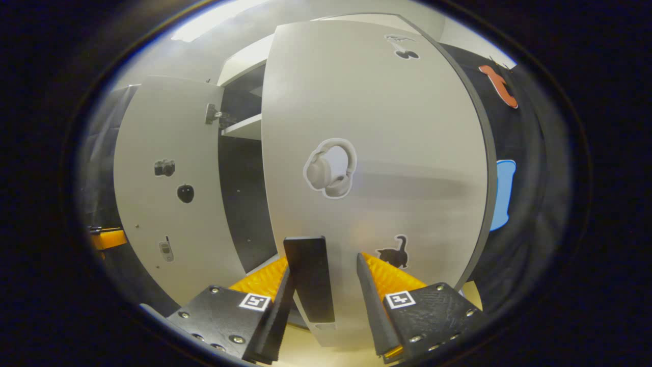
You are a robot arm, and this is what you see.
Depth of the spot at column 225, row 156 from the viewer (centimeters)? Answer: 34.6 cm
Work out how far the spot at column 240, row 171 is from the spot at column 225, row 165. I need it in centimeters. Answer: 5.6 cm
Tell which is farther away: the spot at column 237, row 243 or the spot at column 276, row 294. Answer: the spot at column 237, row 243
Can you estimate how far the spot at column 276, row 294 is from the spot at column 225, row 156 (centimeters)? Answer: 38.4 cm
